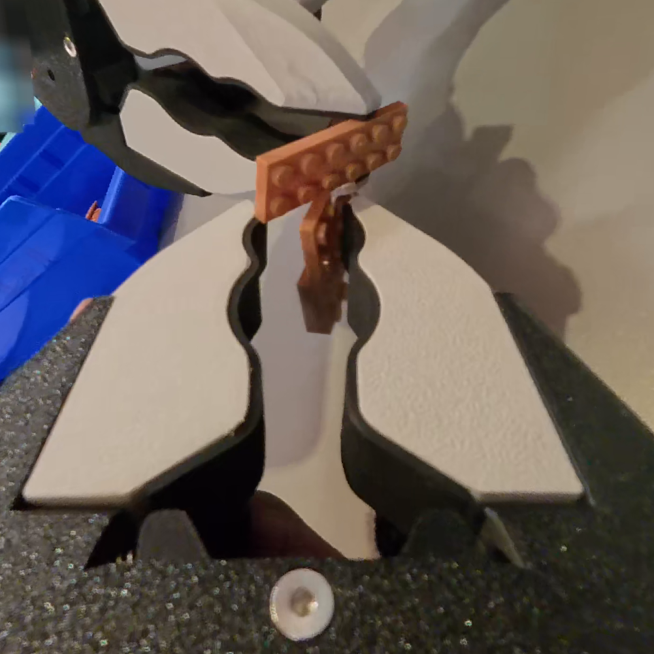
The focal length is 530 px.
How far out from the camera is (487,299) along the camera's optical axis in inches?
3.72

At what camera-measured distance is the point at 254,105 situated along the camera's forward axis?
6.39 inches

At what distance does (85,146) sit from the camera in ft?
1.596

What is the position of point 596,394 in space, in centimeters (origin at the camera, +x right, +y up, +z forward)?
(3.9, -0.8, 8.0)

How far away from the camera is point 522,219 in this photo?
18.0 centimetres

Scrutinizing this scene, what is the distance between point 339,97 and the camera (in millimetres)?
116

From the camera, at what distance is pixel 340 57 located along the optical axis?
11.5 cm

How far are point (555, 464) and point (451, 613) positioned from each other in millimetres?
25

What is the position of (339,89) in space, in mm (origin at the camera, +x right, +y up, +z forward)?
(3, 56, 115)

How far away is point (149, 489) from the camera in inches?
2.64

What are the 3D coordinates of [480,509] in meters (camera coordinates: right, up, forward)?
(0.018, -0.020, 0.067)

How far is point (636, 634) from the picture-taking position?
5.8 cm

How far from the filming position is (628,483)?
69 millimetres
